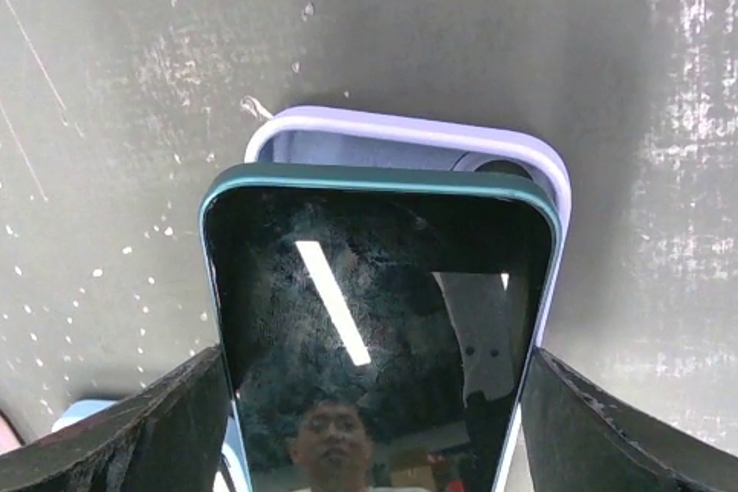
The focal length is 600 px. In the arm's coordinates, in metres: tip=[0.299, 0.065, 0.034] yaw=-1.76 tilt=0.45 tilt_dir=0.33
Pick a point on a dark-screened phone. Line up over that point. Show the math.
Dark-screened phone: at (378, 365)
Going straight down, the gripper lands at: (377, 359)
Error right in the picture: about 0.002 m
Error up in the picture: about 0.002 m
Picture right, in the arm's axes = (cos(yaw), sin(yaw)) = (cos(-1.76), sin(-1.76)) = (-0.188, -0.982)
Picture up, in the arm's axes = (-sin(yaw), cos(yaw)) = (0.982, -0.188)
Move = error right * picture right + error up * picture up = 0.002 * (-0.188, -0.982) + 0.002 * (0.982, -0.188) = (0.002, -0.002) m
Target = tip + move = (0.299, 0.065) + (0.002, -0.002) = (0.301, 0.063) m
Distance to move = sqrt(0.002^2 + (-0.002)^2) = 0.003 m
Lined up before moving (within 0.02 m)? 0.003 < 0.02, so yes
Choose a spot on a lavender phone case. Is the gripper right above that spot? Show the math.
Lavender phone case: at (408, 136)
Going straight down, the gripper lands at: (377, 359)
Error right in the picture: about 0.005 m
Error up in the picture: about 0.054 m
Picture right, in the arm's axes = (cos(yaw), sin(yaw)) = (cos(-1.76), sin(-1.76)) = (-0.188, -0.982)
Picture up, in the arm's axes = (-sin(yaw), cos(yaw)) = (0.982, -0.188)
Move = error right * picture right + error up * picture up = 0.005 * (-0.188, -0.982) + 0.054 * (0.982, -0.188) = (0.052, -0.015) m
Target = tip + move = (0.299, 0.065) + (0.052, -0.015) = (0.351, 0.050) m
Distance to move = sqrt(0.052^2 + (-0.015)^2) = 0.054 m
Lined up (within 0.02 m)? 0.054 >= 0.02, so no
